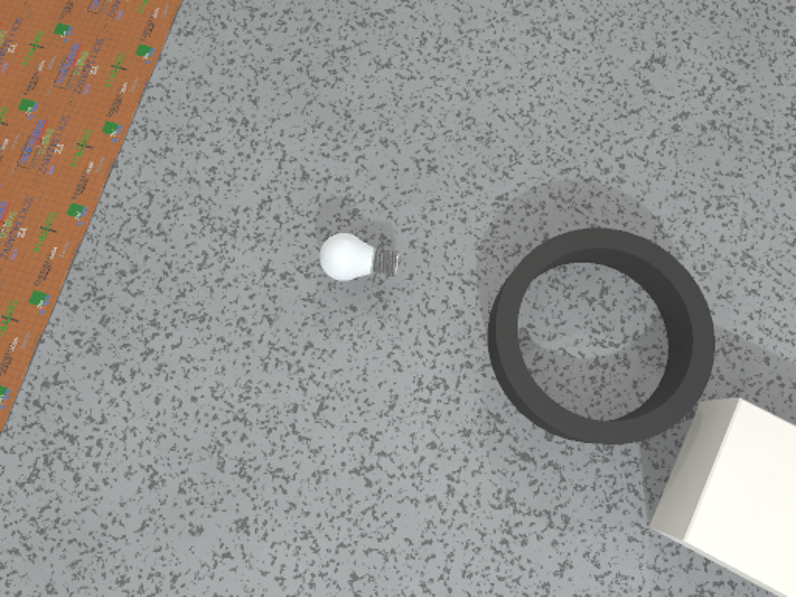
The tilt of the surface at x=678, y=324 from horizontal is 90 deg.
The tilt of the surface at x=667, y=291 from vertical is 1 deg.
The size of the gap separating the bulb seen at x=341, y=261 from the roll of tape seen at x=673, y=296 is 4.7 cm.
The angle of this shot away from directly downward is 12 deg.
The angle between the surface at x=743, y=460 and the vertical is 90 deg.
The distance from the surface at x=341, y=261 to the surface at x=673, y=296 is 15.0 cm.
